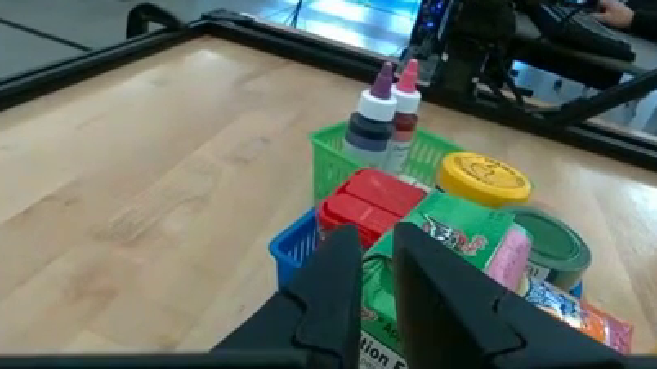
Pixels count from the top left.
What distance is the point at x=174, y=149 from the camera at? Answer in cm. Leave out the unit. 44.8
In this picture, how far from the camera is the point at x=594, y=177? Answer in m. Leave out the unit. 0.611
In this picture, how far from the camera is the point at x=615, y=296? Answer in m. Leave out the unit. 0.408
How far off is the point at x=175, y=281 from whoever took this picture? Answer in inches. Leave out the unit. 12.5
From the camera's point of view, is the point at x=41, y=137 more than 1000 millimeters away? no
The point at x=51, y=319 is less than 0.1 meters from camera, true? no
